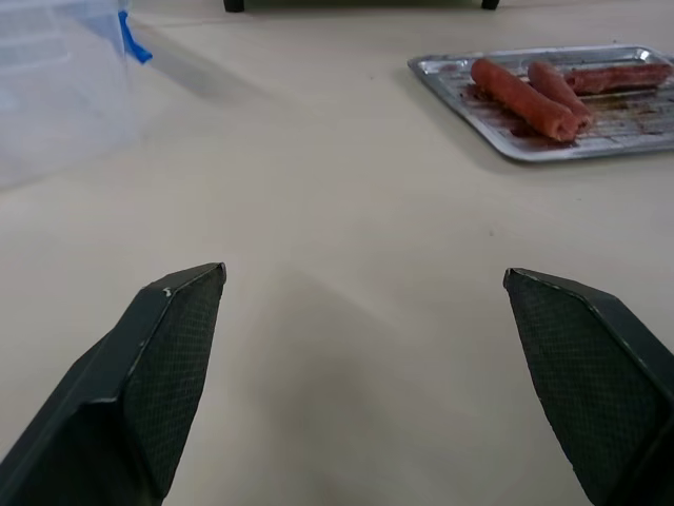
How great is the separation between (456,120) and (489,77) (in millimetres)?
46

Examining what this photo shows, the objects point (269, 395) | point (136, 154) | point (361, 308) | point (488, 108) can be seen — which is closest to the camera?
point (269, 395)

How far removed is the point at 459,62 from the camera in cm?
30.8

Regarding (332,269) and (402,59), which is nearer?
(332,269)

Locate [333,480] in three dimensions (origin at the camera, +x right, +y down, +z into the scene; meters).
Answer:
(-0.001, 0.055, 0.101)

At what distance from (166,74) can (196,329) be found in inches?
9.66

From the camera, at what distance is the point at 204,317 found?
0.087 meters

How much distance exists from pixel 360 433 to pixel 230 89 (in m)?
0.226

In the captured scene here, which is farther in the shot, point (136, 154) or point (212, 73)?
point (212, 73)

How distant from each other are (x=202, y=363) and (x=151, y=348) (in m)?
0.024

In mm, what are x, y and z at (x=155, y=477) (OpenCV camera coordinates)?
(-28, 34, 64)

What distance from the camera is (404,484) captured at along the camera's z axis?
4.00 inches

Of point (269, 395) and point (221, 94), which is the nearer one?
point (269, 395)

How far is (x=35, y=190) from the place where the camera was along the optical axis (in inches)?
7.40

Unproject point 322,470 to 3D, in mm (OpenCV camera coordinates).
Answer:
(-3, 53, 102)

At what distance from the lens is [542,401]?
84 mm

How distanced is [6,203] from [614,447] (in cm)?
22.8

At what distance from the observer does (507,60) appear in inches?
12.42

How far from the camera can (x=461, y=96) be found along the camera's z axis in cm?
27.6

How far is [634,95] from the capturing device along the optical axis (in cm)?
29.6

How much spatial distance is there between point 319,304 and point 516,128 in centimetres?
18.0

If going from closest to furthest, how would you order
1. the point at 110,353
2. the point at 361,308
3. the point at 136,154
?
the point at 110,353 < the point at 361,308 < the point at 136,154

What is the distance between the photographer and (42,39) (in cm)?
16.4
